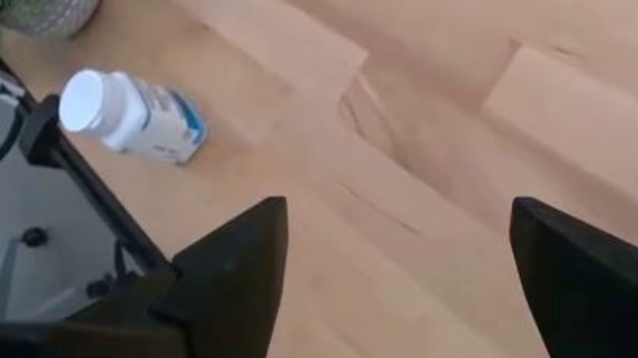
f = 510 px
Operator: Range to the white bottle? (in centimeters)
Robot: 31
Operator: Can you estimate how wide the white bottle actually is? (in centimeters)
Robot: 5
Operator: Give me a length estimate for the white bottle. (in centimeters)
Robot: 9
